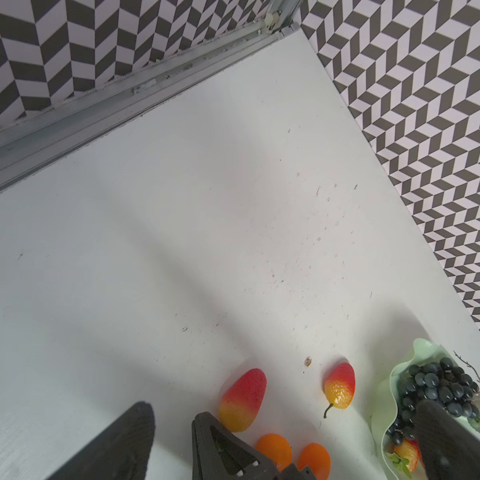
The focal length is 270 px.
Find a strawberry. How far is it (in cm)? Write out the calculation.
Pixel: (243, 399)
Edge pixels: (227, 390), (259, 408)
Apparent size = sqrt((259 - 227)^2 + (408 - 390)^2) = 37 px
Physical size: about 3.5 cm
Depth = focal length * physical size / apparent size = 270 * 3.5 / 37 = 25.5 cm
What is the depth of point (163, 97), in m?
0.320
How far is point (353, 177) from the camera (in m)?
0.474
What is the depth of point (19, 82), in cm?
22.5
